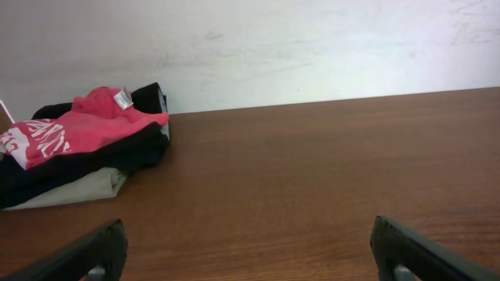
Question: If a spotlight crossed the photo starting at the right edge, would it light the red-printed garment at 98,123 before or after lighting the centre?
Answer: After

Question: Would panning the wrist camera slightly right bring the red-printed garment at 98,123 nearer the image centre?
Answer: No

